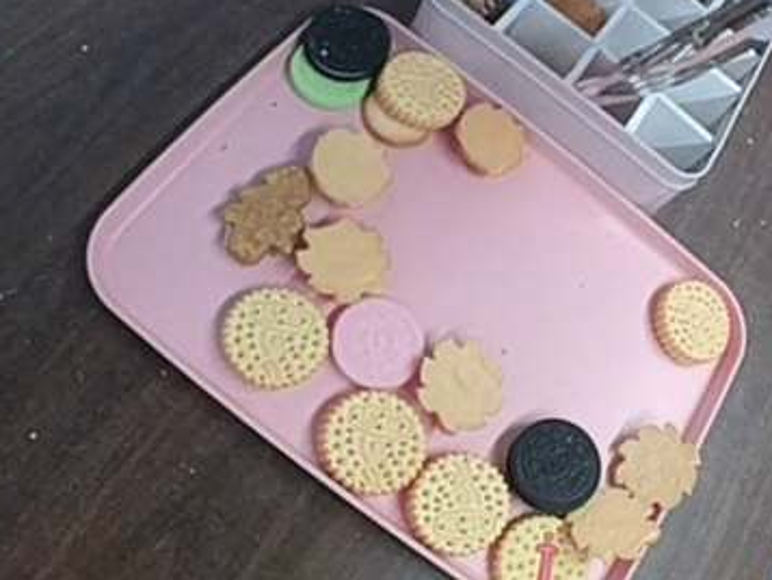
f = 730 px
Grasp planning: width of the pale pink round cookie?
A) 4.2 cm
B) 12.5 cm
C) 7.3 cm
D) 2.5 cm
A) 4.2 cm
How far into the scene is the pale pink round cookie, counting from the camera?
A) 48.5 cm
B) 33.8 cm
C) 16.4 cm
D) 23.5 cm
B) 33.8 cm
Checking: how far is the pink tray from my camera right now?
A) 82.6 cm
B) 38.0 cm
B) 38.0 cm
